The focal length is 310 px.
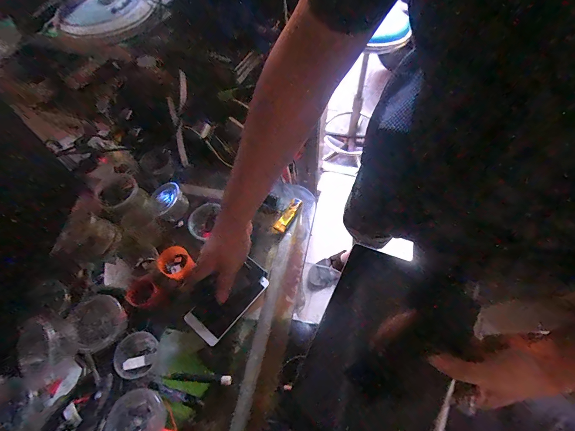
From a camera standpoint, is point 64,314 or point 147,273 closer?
point 64,314

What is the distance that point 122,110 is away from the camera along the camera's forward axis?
0.767 metres

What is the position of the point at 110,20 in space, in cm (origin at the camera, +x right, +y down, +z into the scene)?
(-48.8, -53.9, 84.9)

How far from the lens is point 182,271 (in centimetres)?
53.9

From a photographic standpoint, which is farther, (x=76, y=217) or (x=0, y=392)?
(x=76, y=217)

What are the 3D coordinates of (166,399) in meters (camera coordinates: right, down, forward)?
(-0.184, 0.280, 0.467)

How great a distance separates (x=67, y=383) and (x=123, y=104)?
2.030 feet

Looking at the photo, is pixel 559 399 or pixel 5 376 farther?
pixel 559 399

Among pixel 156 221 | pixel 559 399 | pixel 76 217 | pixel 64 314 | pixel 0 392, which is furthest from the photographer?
pixel 559 399

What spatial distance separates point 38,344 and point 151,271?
185 millimetres

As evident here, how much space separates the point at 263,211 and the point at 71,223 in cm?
34.1

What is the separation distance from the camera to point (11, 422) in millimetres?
389

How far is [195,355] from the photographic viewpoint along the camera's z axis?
20.26 inches

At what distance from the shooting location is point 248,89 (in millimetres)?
794

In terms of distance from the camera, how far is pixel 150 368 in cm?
48.2

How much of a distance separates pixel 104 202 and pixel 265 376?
436mm

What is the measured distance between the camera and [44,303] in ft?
1.506

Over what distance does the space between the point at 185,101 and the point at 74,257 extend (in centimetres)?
42.5

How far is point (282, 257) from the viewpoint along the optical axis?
0.585 metres

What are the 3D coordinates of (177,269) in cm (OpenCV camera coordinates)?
(-19.5, 9.5, 54.4)

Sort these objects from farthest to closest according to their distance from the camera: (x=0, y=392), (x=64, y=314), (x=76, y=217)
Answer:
(x=76, y=217)
(x=64, y=314)
(x=0, y=392)

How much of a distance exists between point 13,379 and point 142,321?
0.534 ft

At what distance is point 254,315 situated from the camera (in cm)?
54.3
